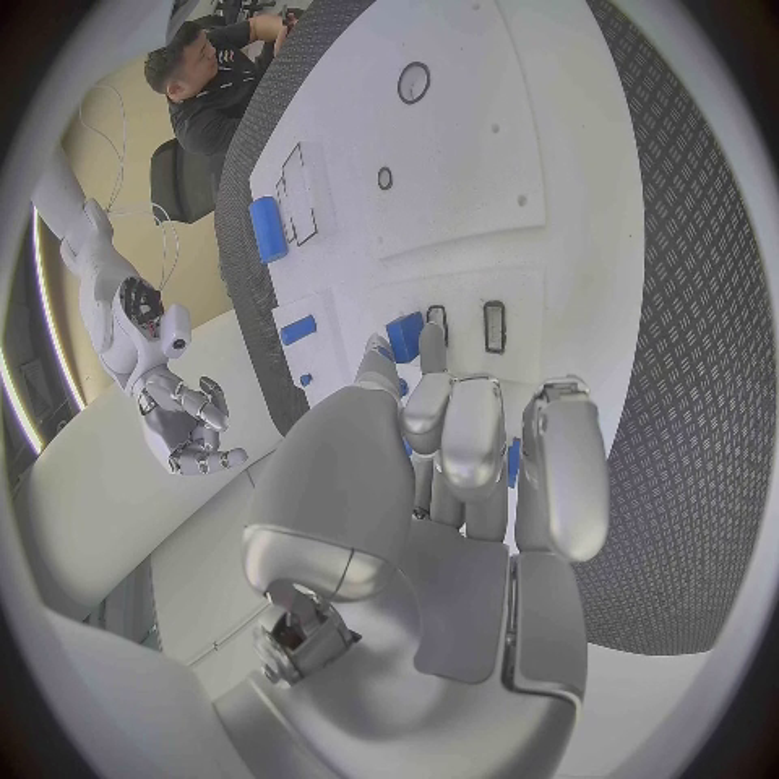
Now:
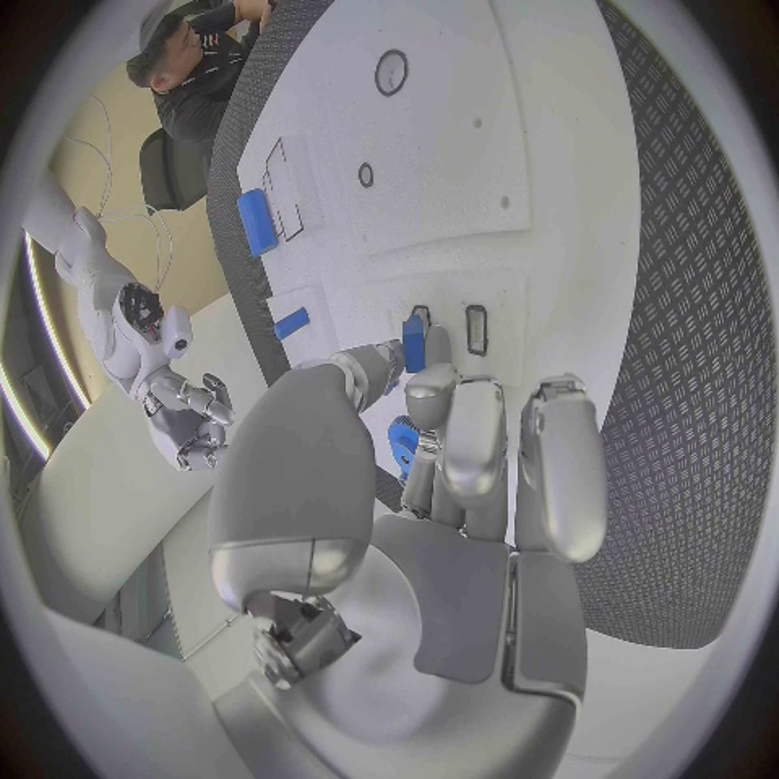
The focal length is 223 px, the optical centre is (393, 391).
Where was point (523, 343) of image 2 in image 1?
[540, 338]
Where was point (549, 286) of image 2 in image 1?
[564, 280]
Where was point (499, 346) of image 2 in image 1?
[516, 343]
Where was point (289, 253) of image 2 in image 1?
[299, 260]
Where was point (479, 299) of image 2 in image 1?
[497, 295]
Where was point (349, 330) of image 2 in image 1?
[358, 337]
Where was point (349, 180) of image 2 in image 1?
[367, 184]
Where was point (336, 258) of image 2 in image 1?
[349, 263]
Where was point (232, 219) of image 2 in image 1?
[241, 229]
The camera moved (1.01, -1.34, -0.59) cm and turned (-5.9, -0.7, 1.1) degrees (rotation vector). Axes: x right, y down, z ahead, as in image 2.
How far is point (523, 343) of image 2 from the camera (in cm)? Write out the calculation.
Match in image 1: (540, 338)
Lens distortion: too large to triangulate
Estimated depth ≈ 9.9 cm
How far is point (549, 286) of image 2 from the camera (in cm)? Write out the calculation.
Match in image 1: (564, 280)
Lens distortion: too large to triangulate
Estimated depth ≈ 8.1 cm
